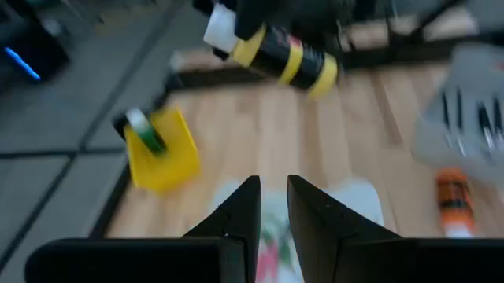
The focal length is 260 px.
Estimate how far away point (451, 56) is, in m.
0.508
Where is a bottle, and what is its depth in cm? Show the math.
Position in the image: (273, 53)
Edge pixels: (208, 23), (335, 81)
Span in the image = √((335 - 208)² + (81 - 23)²) = 140 px
Real span ≈ 10.5 cm
Distance = focal length × real span / span in the image = 260 × 10.5 / 140 = 19.5 cm
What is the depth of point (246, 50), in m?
0.180
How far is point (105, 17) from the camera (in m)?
3.884
